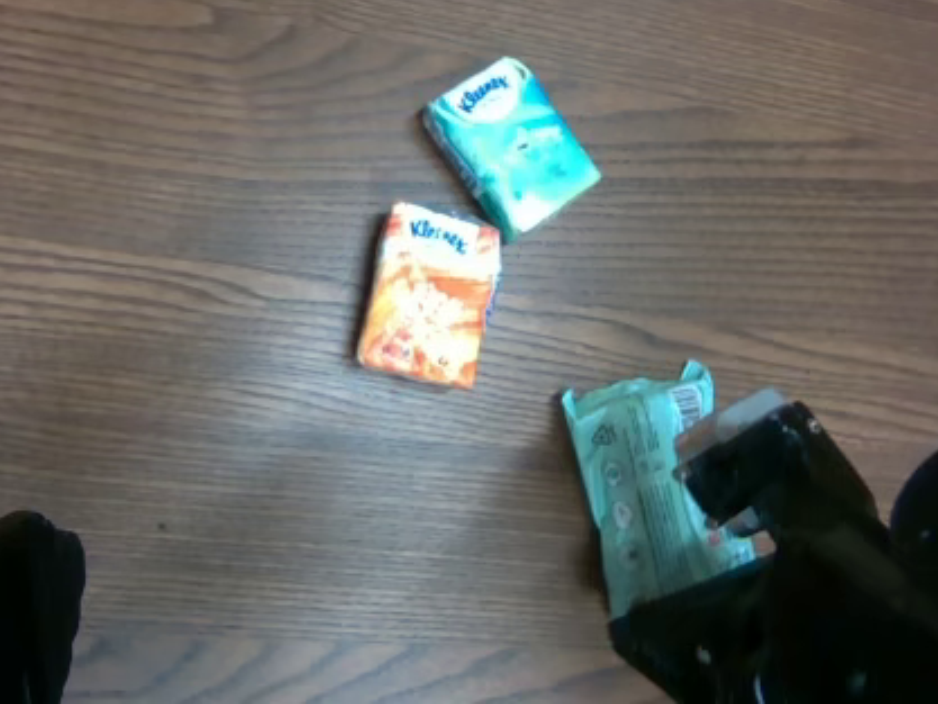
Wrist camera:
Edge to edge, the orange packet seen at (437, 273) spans 0.05 metres.
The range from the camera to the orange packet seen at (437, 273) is 0.32 metres.
